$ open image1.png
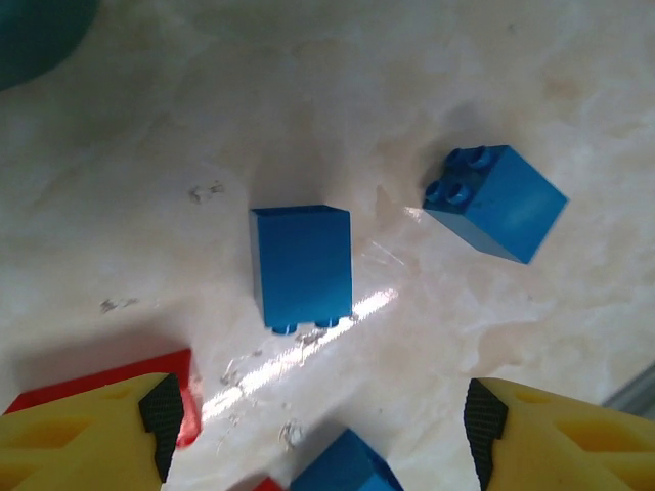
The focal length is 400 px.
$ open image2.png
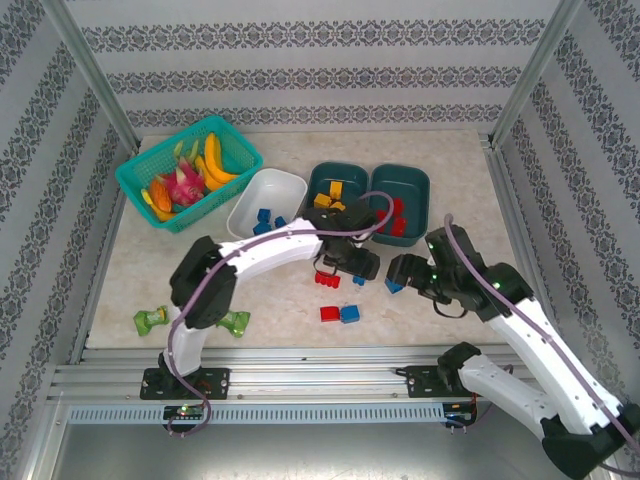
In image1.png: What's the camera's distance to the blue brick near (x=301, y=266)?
The distance between the lens and the blue brick near (x=301, y=266) is 13.6cm.
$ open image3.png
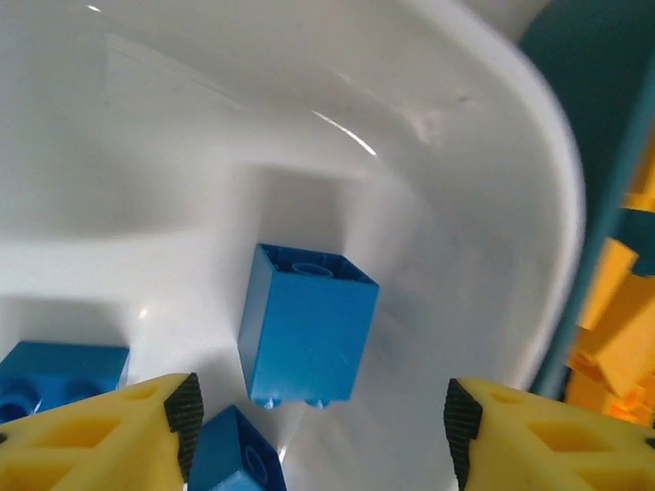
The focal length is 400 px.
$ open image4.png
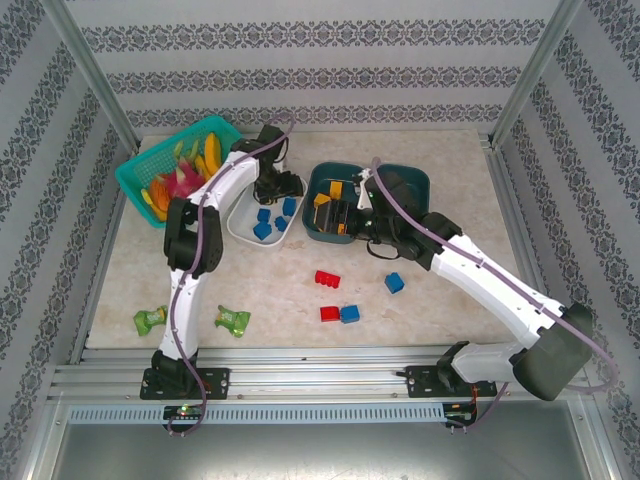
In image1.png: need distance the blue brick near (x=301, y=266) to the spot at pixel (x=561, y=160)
The distance separating the blue brick near (x=301, y=266) and the spot at pixel (x=561, y=160) is roughly 14.5cm.
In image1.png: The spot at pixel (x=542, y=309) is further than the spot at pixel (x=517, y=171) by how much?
Along the optical axis, the spot at pixel (x=542, y=309) lies beyond the spot at pixel (x=517, y=171) by 5.5cm.
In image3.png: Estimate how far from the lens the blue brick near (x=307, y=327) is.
The blue brick near (x=307, y=327) has a depth from the camera of 11.4cm.
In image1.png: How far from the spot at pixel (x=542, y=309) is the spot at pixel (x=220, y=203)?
A string stretched from the spot at pixel (x=220, y=203) to the spot at pixel (x=542, y=309) would measure 17.0cm.
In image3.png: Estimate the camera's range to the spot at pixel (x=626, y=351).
Relative to the camera, the spot at pixel (x=626, y=351) sits at a depth of 15.2cm.
